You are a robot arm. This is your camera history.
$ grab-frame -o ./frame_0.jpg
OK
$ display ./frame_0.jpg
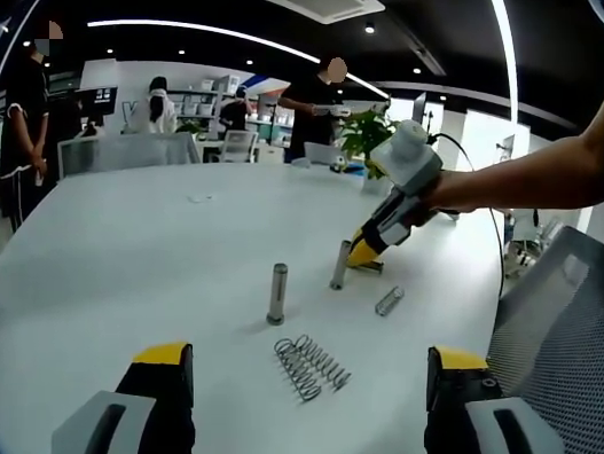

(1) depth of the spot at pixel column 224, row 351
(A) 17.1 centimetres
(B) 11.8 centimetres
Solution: (A)
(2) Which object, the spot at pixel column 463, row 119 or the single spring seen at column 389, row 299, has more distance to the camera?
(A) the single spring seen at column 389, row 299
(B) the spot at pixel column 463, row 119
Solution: (B)
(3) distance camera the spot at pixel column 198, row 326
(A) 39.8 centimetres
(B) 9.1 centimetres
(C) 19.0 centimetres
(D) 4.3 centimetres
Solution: (C)
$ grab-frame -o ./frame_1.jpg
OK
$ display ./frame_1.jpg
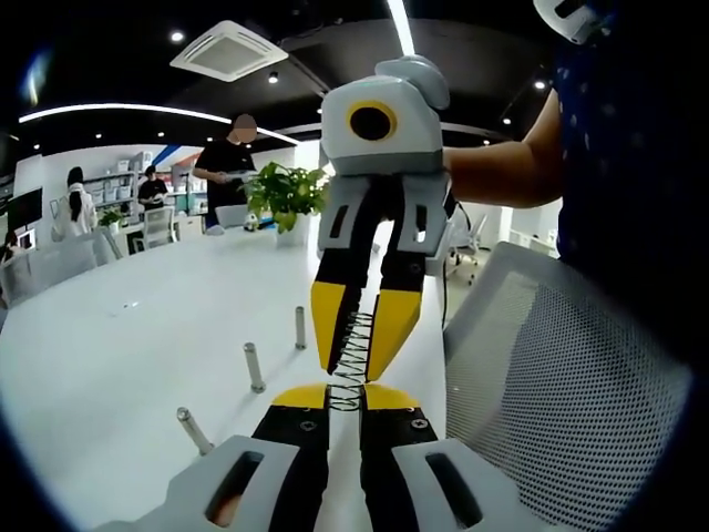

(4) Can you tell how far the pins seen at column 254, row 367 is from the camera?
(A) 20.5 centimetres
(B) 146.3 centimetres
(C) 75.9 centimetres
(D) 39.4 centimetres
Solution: (A)
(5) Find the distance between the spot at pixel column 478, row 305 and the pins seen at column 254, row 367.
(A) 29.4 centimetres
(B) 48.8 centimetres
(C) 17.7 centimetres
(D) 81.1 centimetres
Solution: (A)
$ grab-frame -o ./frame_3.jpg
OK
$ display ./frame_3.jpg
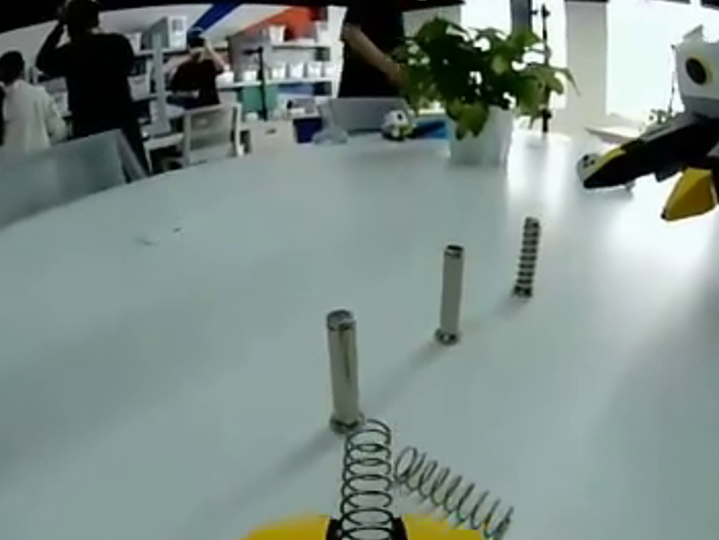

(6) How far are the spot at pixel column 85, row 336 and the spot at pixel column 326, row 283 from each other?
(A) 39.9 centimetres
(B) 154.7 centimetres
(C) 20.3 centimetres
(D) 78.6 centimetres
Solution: (C)
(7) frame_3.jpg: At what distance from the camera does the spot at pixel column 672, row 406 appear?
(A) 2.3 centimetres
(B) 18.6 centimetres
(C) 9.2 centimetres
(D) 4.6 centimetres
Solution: (B)
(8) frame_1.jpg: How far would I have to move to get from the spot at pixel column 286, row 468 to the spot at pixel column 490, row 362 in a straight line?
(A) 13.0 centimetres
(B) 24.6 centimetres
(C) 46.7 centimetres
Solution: (B)
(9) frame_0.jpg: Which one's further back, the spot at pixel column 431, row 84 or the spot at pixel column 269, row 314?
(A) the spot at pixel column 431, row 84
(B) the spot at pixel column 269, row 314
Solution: (A)
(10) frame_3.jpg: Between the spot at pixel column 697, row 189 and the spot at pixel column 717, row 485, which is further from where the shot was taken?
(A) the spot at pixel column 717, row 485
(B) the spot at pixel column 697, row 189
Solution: (B)
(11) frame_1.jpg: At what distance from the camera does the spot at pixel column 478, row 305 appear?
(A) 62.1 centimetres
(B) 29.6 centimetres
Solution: (B)
